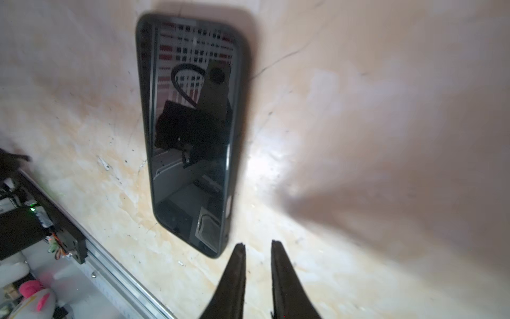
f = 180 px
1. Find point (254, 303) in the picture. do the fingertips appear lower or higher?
higher
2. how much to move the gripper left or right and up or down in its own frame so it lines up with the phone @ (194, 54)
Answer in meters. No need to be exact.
left: 0.03, then up: 0.09
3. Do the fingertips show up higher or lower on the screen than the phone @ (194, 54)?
lower
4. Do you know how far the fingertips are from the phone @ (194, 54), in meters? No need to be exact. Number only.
0.10
